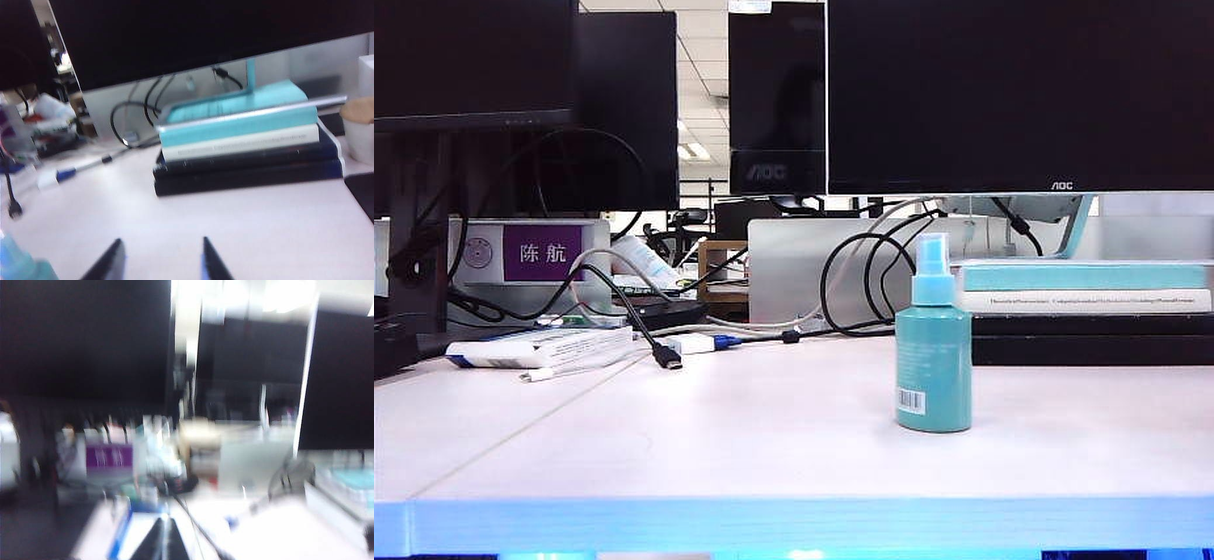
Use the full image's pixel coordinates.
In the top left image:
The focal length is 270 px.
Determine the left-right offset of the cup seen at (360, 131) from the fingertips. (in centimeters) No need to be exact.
25 centimeters right
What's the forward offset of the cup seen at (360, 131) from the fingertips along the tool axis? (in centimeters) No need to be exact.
about 28 centimeters
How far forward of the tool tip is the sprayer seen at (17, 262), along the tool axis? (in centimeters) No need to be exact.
about 8 centimeters
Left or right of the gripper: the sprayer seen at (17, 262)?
left
